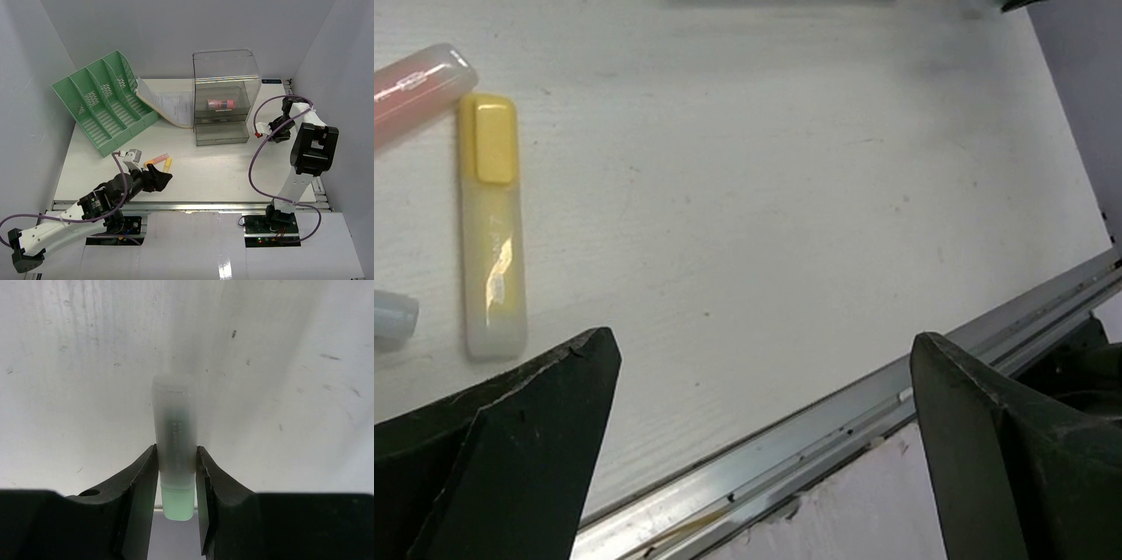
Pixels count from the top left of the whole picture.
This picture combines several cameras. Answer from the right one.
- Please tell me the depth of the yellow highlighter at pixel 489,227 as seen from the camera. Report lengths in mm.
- The yellow highlighter at pixel 489,227 sits about 251 millimeters away.
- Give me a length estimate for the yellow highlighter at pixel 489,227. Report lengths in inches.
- It comes to about 4.6 inches.
